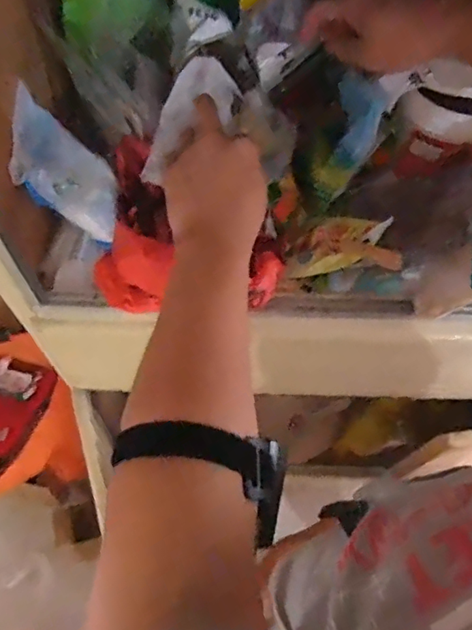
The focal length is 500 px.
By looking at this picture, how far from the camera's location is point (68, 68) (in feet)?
1.574

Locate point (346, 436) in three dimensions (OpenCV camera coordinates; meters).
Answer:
(0.241, 0.265, 1.108)

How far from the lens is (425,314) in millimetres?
492

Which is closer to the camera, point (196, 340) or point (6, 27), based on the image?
point (196, 340)

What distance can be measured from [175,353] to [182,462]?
0.251 feet

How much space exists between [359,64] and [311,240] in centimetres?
17.2

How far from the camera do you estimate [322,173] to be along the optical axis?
531mm

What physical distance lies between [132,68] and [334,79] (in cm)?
20.6

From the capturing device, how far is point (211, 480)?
0.902 feet

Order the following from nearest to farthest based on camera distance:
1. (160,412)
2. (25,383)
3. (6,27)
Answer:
(160,412) → (6,27) → (25,383)

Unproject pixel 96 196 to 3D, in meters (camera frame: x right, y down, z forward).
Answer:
(-0.136, -0.115, 0.477)

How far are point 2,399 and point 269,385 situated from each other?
769mm

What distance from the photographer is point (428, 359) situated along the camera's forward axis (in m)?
0.596

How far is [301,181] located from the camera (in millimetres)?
529

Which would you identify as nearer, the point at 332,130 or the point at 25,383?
the point at 332,130

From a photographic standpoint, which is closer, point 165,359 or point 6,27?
point 165,359

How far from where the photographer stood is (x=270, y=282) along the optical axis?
0.468 metres

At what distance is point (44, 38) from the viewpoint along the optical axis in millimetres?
466

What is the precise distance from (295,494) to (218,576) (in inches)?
42.66

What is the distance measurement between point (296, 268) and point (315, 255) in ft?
0.076

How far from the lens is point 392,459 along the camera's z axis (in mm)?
1094

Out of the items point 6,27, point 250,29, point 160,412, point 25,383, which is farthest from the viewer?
point 25,383

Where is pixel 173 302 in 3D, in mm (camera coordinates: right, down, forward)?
(-43, -8, 344)
